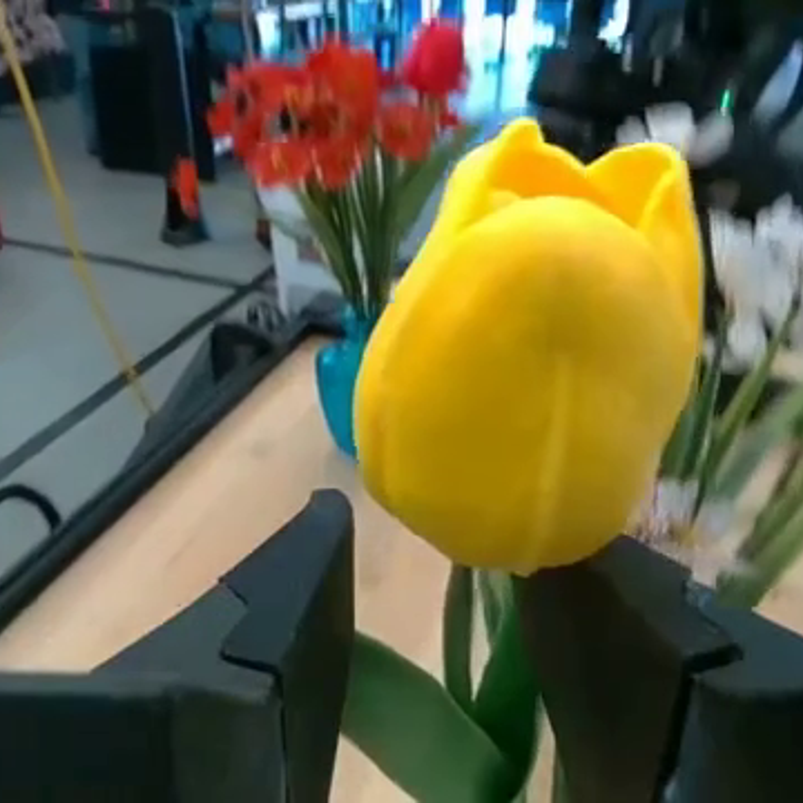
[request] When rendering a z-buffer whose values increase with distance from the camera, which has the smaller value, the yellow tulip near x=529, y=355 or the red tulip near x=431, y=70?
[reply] the yellow tulip
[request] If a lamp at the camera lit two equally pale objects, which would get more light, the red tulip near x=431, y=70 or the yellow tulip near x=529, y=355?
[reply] the yellow tulip
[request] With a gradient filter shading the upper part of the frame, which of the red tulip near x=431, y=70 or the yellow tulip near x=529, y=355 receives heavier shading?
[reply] the red tulip
